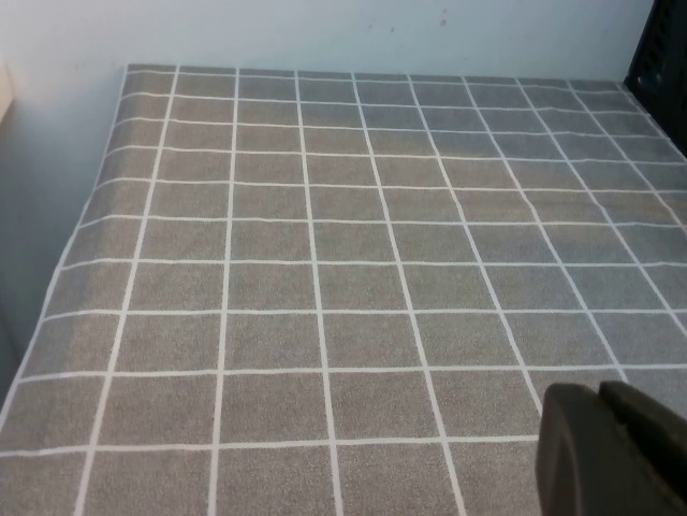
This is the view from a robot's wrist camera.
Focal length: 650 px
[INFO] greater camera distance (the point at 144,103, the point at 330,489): point at 144,103
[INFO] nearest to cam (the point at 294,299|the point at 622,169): point at 294,299
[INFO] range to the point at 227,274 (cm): 36.0
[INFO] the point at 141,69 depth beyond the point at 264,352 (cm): 22.4
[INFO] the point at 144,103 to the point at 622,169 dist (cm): 36.3
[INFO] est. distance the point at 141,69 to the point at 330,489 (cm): 40.9
